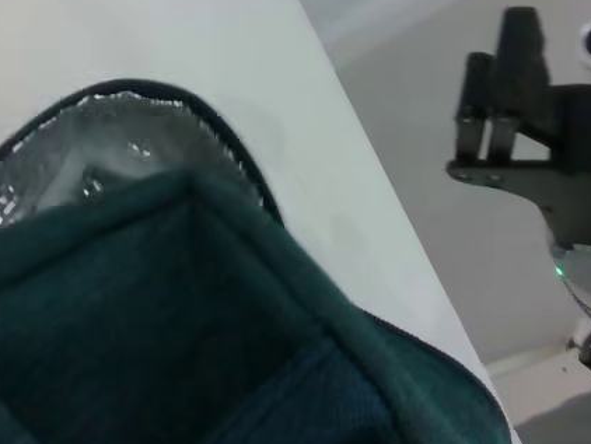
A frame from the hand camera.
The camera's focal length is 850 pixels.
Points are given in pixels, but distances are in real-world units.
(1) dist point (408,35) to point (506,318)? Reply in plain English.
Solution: The distance separating point (408,35) and point (506,318) is roughly 0.53 m.
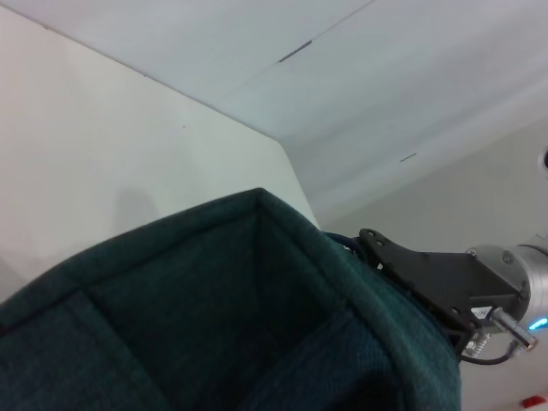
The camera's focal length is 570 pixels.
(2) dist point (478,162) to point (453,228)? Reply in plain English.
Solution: The distance separating point (478,162) and point (453,228) is roughly 0.18 m.
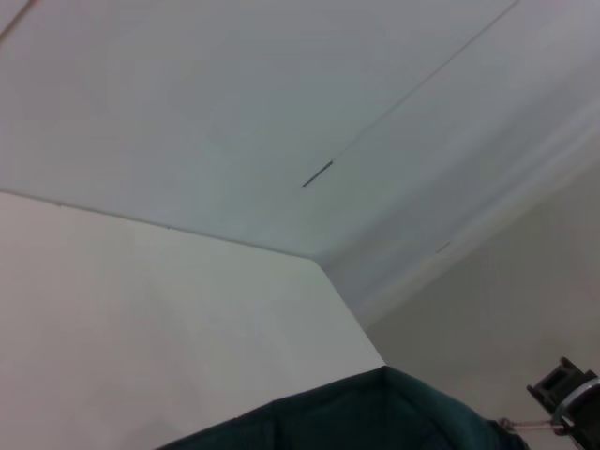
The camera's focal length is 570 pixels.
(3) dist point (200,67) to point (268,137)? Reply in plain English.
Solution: The distance separating point (200,67) and point (268,137) is roughly 0.13 m.
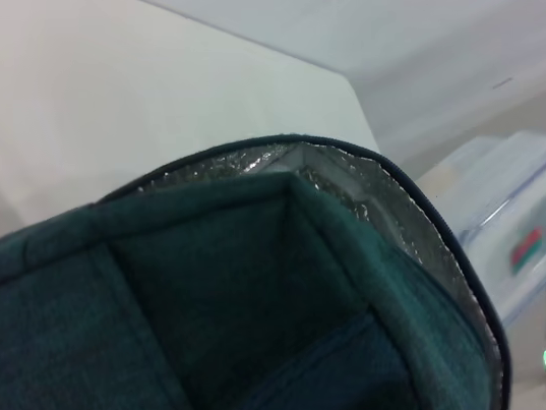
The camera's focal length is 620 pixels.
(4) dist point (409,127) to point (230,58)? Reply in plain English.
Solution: The distance separating point (409,127) and point (230,58) is roughly 0.73 m.
